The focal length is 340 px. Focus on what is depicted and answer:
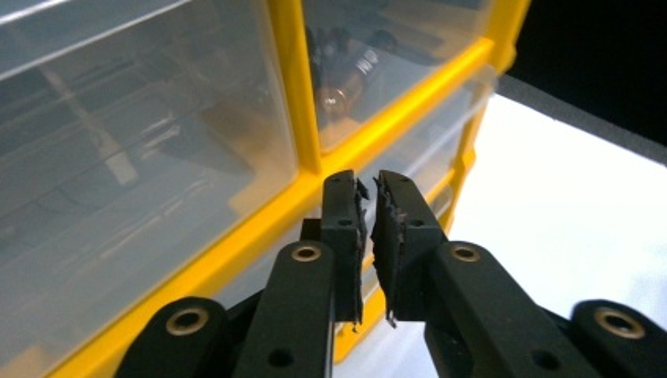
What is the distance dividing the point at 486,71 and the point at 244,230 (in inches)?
5.97

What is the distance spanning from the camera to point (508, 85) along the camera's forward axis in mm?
1291

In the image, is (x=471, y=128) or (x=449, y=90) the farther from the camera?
(x=471, y=128)

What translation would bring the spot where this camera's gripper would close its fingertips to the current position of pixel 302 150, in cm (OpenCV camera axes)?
(-2.0, -1.9, -0.1)

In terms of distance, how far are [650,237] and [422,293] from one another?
384 millimetres

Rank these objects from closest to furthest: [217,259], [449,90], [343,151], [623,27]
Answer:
[217,259] → [343,151] → [449,90] → [623,27]

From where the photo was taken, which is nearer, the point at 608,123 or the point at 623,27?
the point at 623,27

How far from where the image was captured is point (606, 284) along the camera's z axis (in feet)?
1.002

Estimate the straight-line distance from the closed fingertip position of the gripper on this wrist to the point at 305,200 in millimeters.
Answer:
21

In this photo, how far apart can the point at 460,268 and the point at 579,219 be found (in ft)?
1.186

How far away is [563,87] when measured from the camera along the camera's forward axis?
1.141m

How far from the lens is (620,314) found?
0.190ft

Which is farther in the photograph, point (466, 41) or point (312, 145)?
point (466, 41)

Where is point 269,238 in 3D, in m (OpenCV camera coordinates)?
(-0.021, 0.017, 0.113)

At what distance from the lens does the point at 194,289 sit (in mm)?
88

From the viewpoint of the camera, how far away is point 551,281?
0.310m

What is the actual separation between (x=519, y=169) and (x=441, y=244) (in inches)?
14.65

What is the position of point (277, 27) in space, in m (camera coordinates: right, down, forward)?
(-0.013, -0.038, 0.080)

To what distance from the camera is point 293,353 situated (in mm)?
50

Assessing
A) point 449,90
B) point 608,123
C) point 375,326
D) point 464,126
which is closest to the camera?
point 449,90

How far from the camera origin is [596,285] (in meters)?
0.305

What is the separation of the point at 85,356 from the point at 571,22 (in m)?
1.320

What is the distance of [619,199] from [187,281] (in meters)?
0.440

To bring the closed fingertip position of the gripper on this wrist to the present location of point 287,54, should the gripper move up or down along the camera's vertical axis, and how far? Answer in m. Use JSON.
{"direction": "up", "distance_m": 0.040}

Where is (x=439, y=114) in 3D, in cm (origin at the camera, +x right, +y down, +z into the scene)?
(5.3, -3.6, 16.6)

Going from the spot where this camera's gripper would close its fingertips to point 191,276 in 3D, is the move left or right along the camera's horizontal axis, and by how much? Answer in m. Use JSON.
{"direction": "left", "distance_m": 0.047}

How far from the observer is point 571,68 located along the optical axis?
3.558 feet
